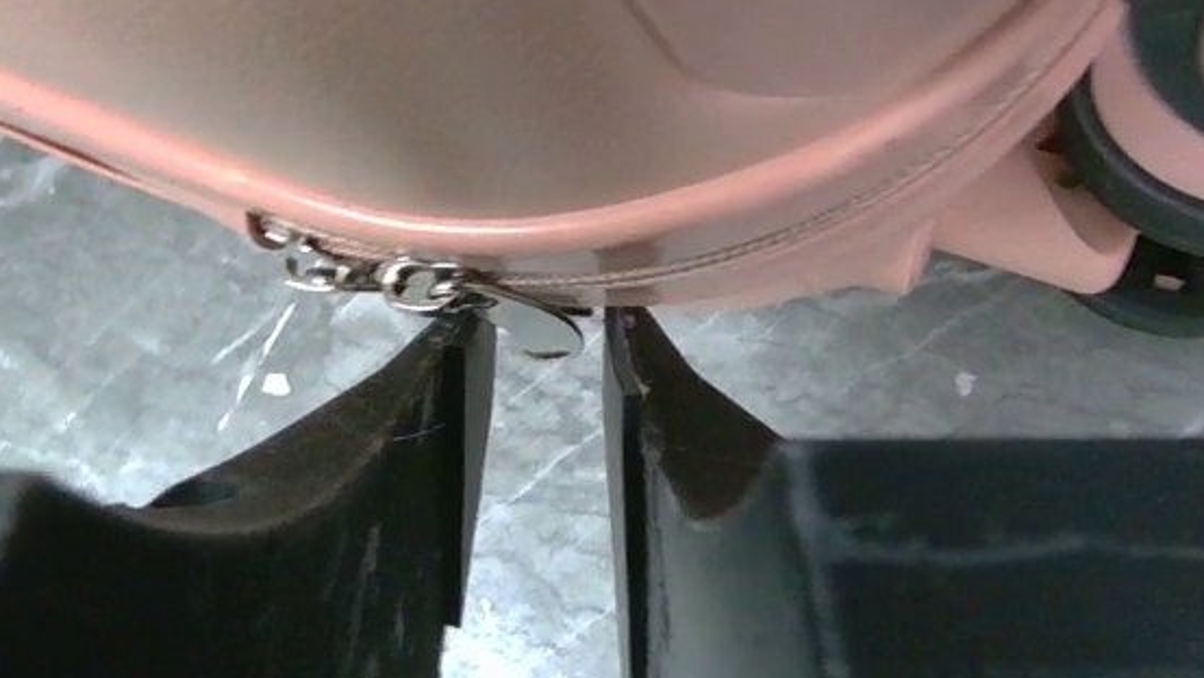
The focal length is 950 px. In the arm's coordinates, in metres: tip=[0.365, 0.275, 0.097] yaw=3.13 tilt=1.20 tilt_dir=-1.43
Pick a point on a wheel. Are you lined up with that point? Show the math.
Wheel: pixel (1185, 296)
Where the gripper would land, going straight down: (548, 318)
Error right in the image ≈ 0.103 m
Error up in the image ≈ 0.009 m
Image right, in the arm's axes = (cos(yaw), sin(yaw)) = (cos(3.13), sin(3.13)) = (-1.000, 0.012)
Image up, in the arm's axes = (-sin(yaw), cos(yaw)) = (-0.012, -1.000)
Move = error right · image right + error up · image up = 0.103 · (-1.000, 0.012) + 0.009 · (-0.012, -1.000) = (-0.103, -0.008) m
Goal = tip + move = (0.365, 0.275) + (-0.103, -0.008) = (0.262, 0.267) m
Length of the move = √((-0.103)² + (-0.008)²) = 0.103 m
Lined up (within 0.02 m)? 0.103 ≥ 0.02, so no
